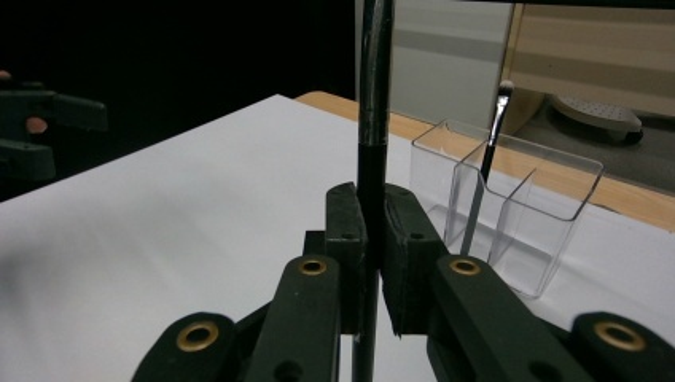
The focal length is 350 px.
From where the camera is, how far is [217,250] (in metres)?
0.347

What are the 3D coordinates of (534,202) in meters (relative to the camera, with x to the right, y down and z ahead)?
(0.164, 0.010, 0.287)

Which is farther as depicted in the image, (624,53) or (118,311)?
(624,53)

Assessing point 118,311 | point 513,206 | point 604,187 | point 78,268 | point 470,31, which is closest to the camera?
point 513,206

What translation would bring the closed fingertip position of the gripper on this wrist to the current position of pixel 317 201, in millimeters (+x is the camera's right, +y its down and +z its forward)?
(-31, 6, 288)

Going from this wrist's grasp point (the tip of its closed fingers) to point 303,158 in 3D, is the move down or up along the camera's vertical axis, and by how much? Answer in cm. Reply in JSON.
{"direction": "up", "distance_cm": 5.1}

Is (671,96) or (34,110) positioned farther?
(671,96)

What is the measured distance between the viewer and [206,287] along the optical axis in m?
0.310

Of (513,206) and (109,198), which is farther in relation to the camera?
(109,198)

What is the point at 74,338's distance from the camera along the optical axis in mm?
278

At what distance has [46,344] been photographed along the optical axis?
27.4 cm

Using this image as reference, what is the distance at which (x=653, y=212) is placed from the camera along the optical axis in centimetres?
36.8

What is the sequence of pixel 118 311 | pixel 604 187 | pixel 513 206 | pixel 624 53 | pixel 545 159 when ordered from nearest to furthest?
pixel 513 206 < pixel 545 159 < pixel 118 311 < pixel 604 187 < pixel 624 53

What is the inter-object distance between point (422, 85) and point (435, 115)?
15.5cm

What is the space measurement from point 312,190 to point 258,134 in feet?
0.609

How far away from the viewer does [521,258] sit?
263 mm

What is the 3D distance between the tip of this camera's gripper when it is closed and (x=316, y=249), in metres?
0.031

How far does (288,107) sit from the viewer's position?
0.628 metres

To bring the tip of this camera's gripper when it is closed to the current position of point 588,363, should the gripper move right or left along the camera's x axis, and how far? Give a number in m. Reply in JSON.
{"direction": "right", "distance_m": 0.029}

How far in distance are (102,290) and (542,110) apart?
2.102 m

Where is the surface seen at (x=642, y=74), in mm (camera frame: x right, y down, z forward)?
(967, -369, 1087)

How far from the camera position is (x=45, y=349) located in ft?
0.892

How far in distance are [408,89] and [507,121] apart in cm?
47.2

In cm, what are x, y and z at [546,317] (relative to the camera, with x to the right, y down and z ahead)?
(16.0, 9.7, 26.2)

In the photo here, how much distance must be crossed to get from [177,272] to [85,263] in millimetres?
104

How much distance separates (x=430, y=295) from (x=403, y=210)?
22 mm

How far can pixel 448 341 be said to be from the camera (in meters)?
0.068
